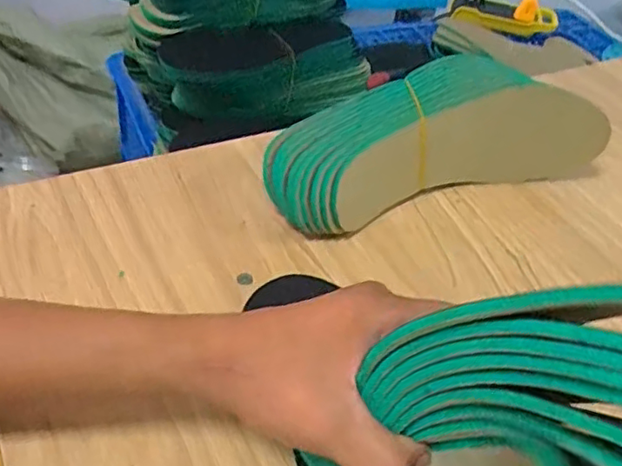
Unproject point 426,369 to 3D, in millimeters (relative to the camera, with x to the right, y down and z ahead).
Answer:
(42, 49, 226)

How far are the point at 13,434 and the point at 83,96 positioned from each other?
129.8cm

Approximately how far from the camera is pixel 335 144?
433 millimetres

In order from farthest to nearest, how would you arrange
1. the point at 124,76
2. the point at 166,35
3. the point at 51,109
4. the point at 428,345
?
the point at 51,109
the point at 124,76
the point at 166,35
the point at 428,345

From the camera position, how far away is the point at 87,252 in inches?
17.38

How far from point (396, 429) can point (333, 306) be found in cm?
5.6

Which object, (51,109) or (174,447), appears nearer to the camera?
(174,447)

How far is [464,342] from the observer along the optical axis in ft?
0.696

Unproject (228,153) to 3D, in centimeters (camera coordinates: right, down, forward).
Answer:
(-6.7, -6.4, 50.1)

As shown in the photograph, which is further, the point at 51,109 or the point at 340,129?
the point at 51,109

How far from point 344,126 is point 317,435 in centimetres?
25.0

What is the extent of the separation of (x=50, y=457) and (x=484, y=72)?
0.393 metres

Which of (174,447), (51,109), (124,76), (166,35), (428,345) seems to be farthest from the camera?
(51,109)

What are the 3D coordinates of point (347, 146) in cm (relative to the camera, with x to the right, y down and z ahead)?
(2.5, -6.0, 42.8)

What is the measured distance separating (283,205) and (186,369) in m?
0.182

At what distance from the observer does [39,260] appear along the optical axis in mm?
433

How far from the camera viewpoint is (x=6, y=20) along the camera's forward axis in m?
1.402

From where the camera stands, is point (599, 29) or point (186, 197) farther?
point (599, 29)

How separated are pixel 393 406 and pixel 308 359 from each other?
0.038 metres

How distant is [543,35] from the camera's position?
1.219 m

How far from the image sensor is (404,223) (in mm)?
476

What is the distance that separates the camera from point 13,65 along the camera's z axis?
1.483 meters

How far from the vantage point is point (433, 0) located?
4.685 feet
